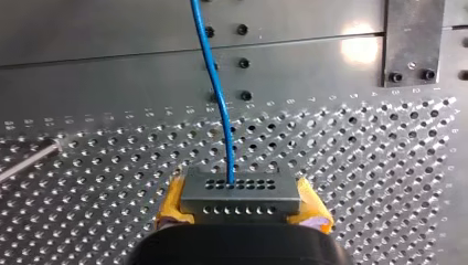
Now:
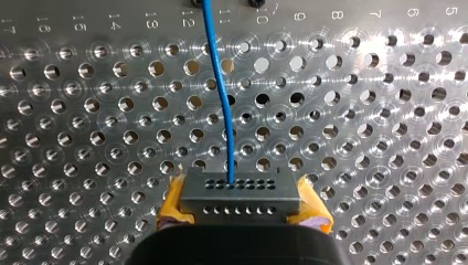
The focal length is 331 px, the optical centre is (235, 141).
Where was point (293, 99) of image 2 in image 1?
[270, 146]
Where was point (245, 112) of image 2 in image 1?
[243, 155]
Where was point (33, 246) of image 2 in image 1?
[118, 240]
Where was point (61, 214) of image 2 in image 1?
[136, 219]
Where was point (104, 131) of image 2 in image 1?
[162, 170]
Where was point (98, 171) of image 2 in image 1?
[159, 193]
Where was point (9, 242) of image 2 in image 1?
[103, 238]
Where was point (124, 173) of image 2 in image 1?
hidden
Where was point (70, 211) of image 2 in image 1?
[141, 217]
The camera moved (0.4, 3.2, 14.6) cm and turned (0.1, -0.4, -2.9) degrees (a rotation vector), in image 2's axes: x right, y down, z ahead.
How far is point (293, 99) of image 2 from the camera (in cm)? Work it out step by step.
In image 1: (270, 146)
Lens distortion: small
With the camera's turn undone = (270, 146) rotated by (-0.1, 0.4, 2.9) degrees = (272, 148)
Disparity in y = 148 - 99 = 49 px
Pixels from centre = 148 - 141 = 7 px
Depth = (focal length · move down - pixels from centre · move ahead) / disparity = (331 · 3.2 - 7 · 14.6) / 49 = (1059.2 - 102.2) / 49 = 957 / 49 = 19.5 cm
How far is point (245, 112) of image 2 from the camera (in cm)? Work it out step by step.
In image 1: (243, 155)
Lens distortion: small
With the camera's turn undone = (243, 155) rotated by (-0.1, 0.4, 2.9) degrees = (245, 156)
Disparity in y = 156 - 112 = 44 px
Pixels from centre = 156 - 141 = 15 px
Depth = (focal length · move down - pixels from centre · move ahead) / disparity = (331 · 3.2 - 15 · 14.6) / 44 = (1059.2 - 219) / 44 = 840.2 / 44 = 19.1 cm
